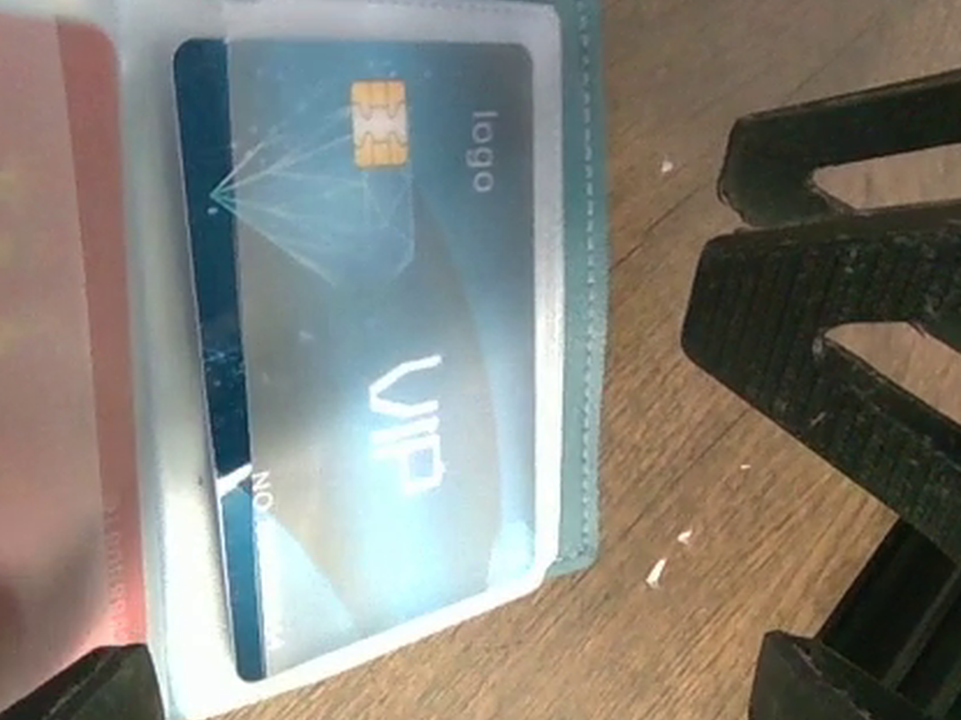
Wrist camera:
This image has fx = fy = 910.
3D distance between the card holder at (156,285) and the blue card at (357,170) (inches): 1.2
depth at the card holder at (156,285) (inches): 4.2
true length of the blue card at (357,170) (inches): 3.3
